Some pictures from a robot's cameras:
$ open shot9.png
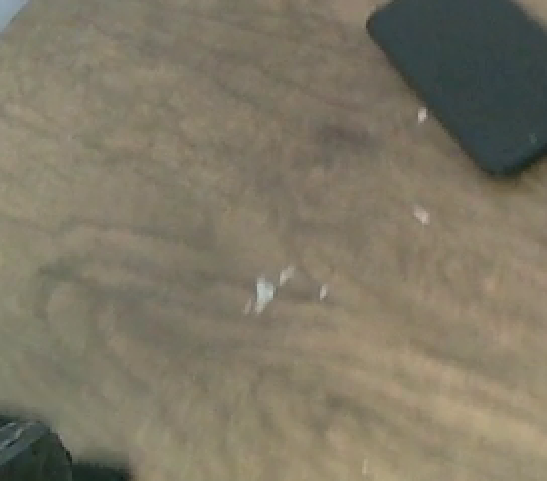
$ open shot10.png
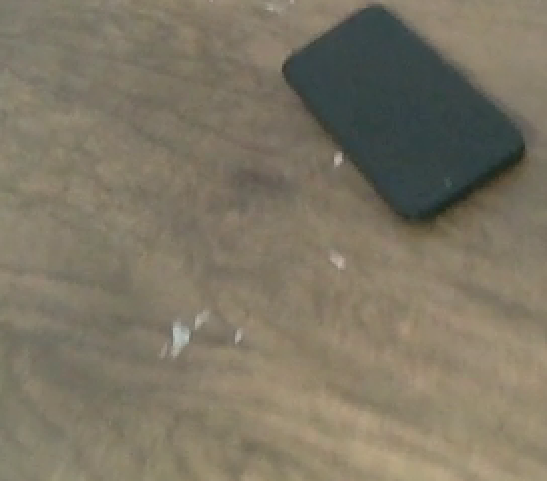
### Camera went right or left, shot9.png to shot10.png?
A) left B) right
B

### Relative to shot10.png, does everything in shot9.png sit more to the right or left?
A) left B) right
B

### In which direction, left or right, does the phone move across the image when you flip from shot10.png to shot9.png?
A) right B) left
A

